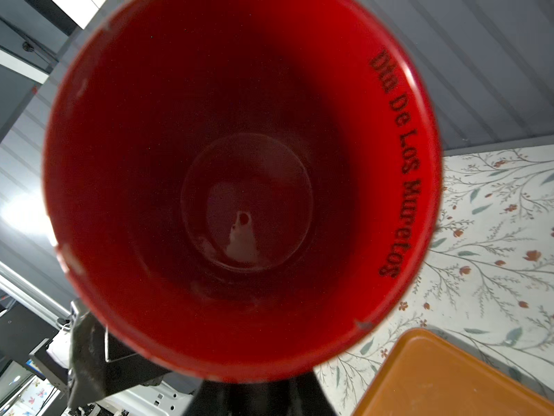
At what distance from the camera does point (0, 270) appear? 24.5 in
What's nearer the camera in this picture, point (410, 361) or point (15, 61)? Point (410, 361)
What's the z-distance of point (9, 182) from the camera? 23.9 in
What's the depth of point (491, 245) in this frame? 14.5 in
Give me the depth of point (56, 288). 26.1 in
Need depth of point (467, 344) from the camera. 12.4 in
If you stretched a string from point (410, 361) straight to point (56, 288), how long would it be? 36.0 in
